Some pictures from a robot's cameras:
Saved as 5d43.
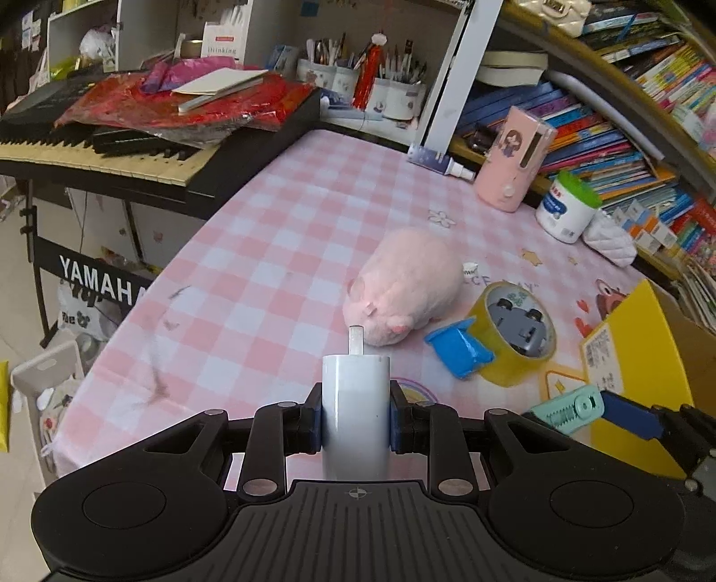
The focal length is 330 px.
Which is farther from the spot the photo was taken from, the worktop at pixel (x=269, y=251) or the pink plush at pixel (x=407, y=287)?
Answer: The worktop.
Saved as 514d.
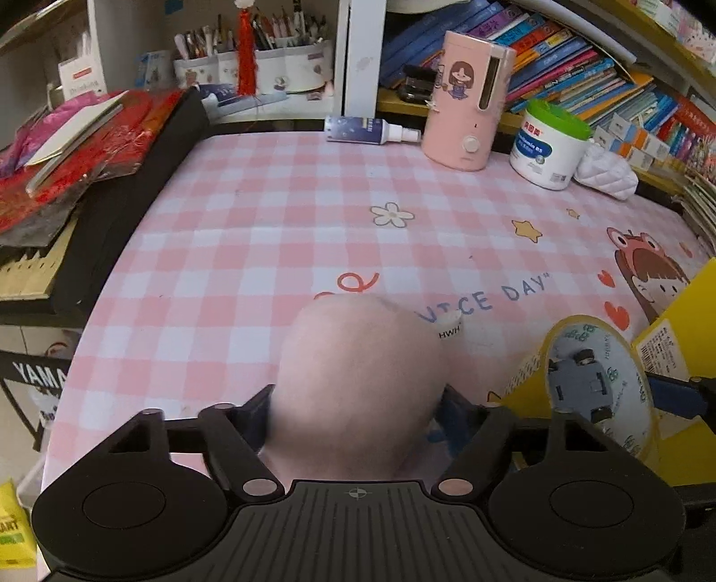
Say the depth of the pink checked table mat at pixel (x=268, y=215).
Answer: 11.2 in.
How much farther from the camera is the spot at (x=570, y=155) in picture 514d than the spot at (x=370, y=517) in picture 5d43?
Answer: 10.9 in.
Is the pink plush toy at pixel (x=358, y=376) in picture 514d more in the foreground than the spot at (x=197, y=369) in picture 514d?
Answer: Yes.
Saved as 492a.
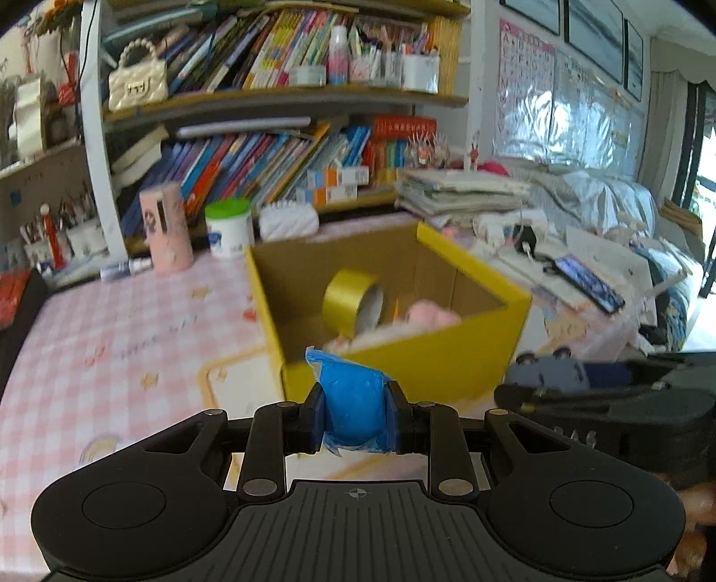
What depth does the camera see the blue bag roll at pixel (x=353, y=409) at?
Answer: 5.0 in.
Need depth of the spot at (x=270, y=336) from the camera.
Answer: 10.0 in.
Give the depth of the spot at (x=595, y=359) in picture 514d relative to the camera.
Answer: 6.3 in.
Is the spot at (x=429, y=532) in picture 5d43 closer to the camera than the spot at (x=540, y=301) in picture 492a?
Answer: Yes.
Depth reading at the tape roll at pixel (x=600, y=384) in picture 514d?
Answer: 6.0 in.
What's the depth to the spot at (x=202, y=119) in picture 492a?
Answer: 24.3 in.
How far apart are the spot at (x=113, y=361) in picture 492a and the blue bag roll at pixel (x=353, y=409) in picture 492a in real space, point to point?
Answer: 16.7 in.
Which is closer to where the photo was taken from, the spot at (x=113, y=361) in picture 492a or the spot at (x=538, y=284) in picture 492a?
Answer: The spot at (x=113, y=361) in picture 492a.
